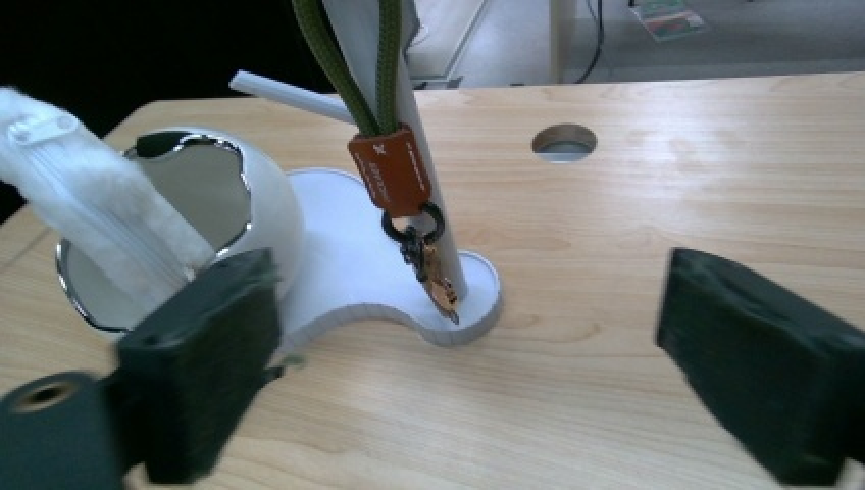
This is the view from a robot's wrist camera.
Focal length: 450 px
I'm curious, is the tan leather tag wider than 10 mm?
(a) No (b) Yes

(b) Yes

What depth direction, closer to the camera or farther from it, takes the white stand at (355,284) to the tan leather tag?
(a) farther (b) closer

(b) closer

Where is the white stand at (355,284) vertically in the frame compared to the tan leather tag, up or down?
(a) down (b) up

(a) down

